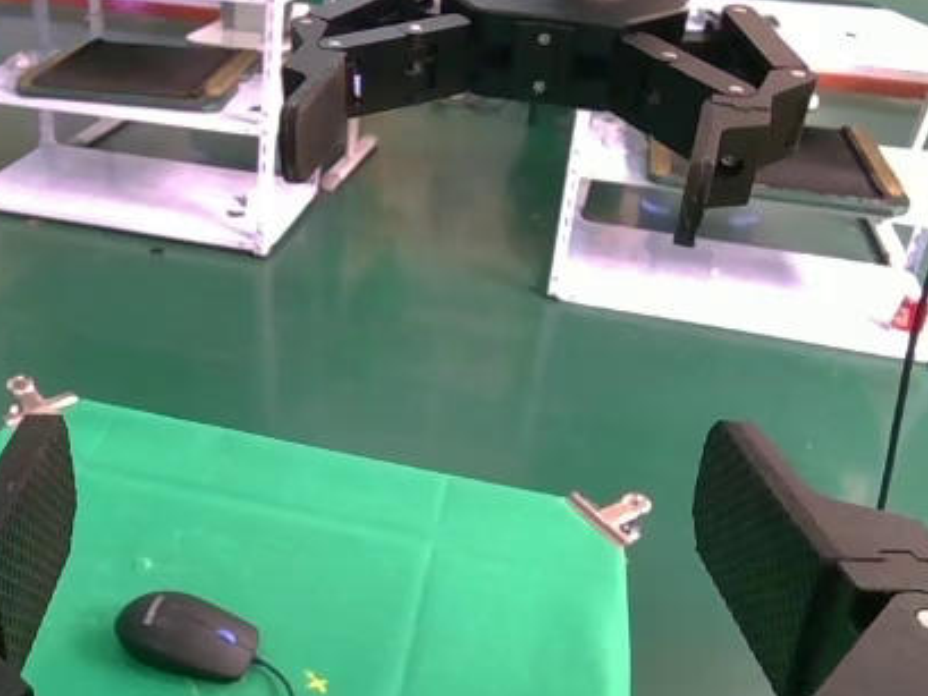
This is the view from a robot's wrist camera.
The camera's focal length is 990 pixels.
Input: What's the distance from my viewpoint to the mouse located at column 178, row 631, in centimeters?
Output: Its depth is about 71.0 cm.
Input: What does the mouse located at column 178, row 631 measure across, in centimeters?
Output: Something like 5.3 cm.
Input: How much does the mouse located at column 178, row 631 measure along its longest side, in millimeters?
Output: Approximately 103 mm.
